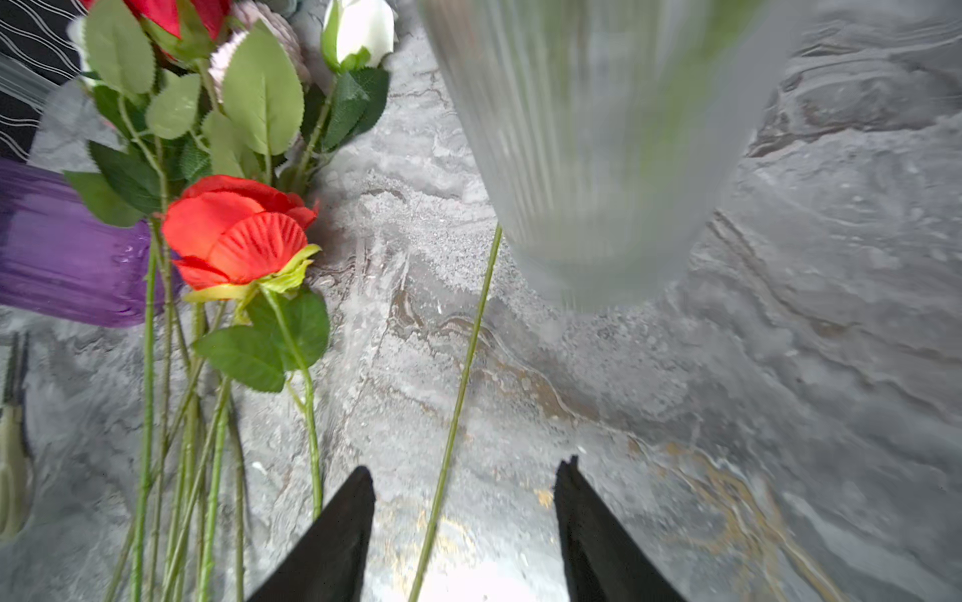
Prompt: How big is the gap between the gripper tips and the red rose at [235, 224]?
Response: Distance is 174 millimeters.

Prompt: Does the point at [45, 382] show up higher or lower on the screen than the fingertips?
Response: In the photo, the point at [45, 382] appears higher than the fingertips.

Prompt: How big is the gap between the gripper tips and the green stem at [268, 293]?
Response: Distance is 169 millimeters.

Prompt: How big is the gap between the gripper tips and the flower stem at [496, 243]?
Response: Distance is 130 millimeters.

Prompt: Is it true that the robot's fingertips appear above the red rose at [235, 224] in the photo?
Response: No.

